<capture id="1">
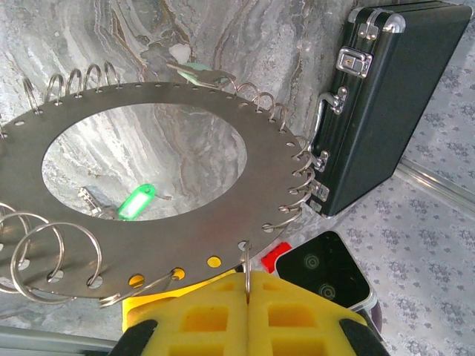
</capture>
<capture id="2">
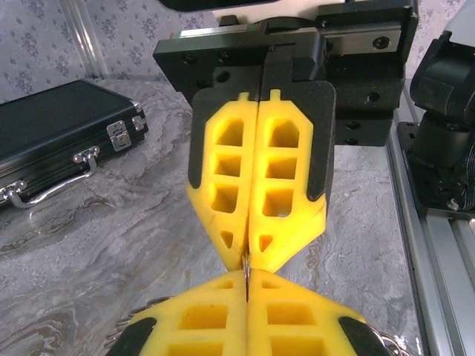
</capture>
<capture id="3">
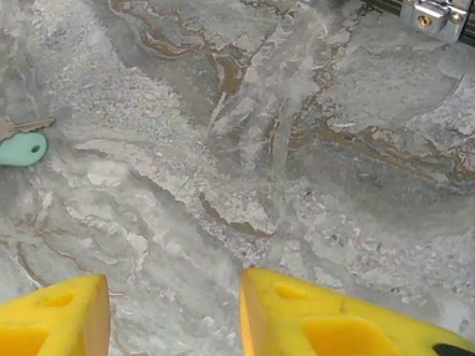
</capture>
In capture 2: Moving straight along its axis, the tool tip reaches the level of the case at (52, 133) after 286mm.
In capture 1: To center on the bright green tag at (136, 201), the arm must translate left.
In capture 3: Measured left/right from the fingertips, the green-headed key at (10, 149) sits 96mm to the left.
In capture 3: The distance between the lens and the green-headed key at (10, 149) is 291mm.
